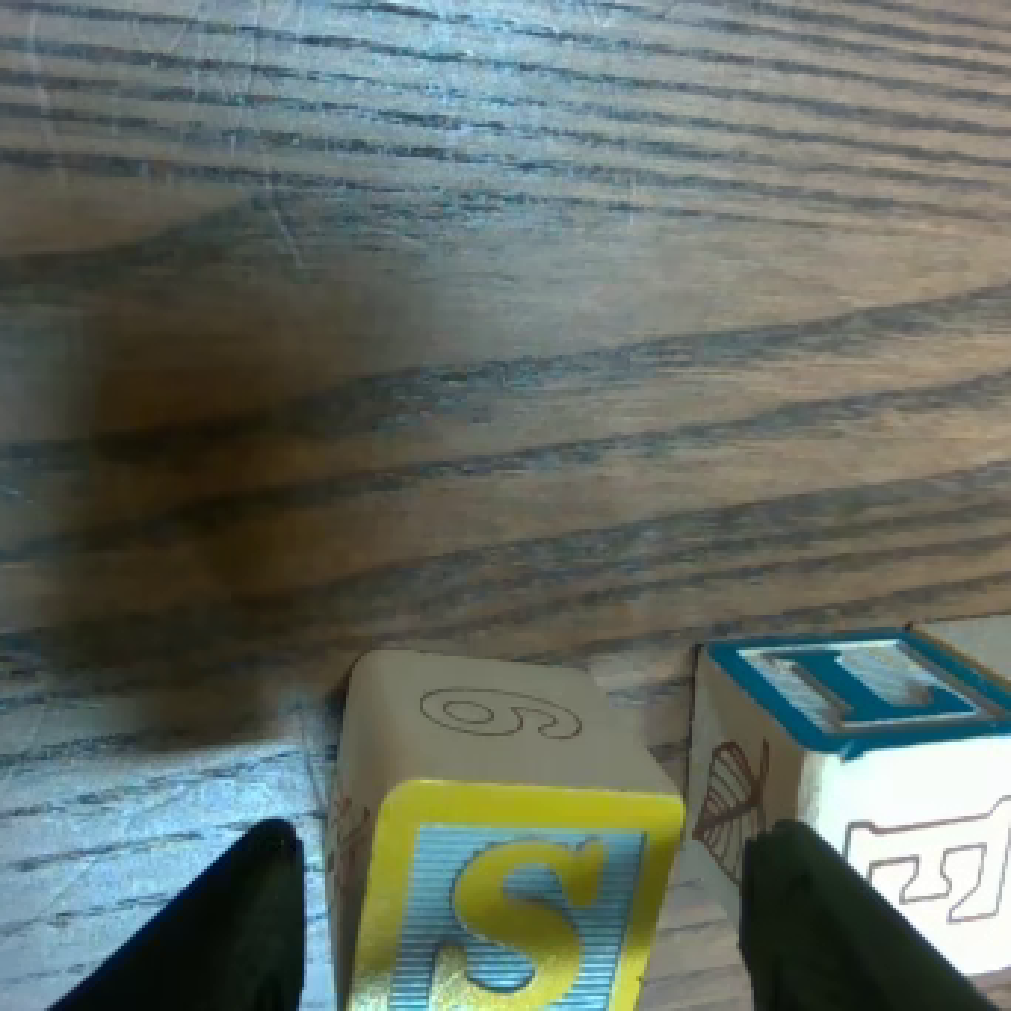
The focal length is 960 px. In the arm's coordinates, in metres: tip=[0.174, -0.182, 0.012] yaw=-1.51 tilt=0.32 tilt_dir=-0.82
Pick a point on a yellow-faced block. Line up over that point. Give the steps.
Yellow-faced block: at (509, 811)
Spot straight below the gripper: (508, 873)
Offset right in the picture: about -0.001 m
Offset up in the picture: about 0.010 m
Picture right, in the arm's axes = (cos(yaw), sin(yaw)) = (cos(-1.51), sin(-1.51)) = (0.061, -0.998)
Picture up, in the arm's axes = (-sin(yaw), cos(yaw)) = (0.998, 0.061)
Move = offset right * picture right + offset up * picture up = -0.001 * (0.061, -0.998) + 0.010 * (0.998, 0.061) = (0.010, 0.002) m
Target = tip + move = (0.174, -0.182) + (0.010, 0.002) = (0.184, -0.180) m
Distance to move = sqrt(0.010^2 + 0.002^2) = 0.010 m
Already lined up (within 0.02 m)? 0.010 < 0.02, so yes
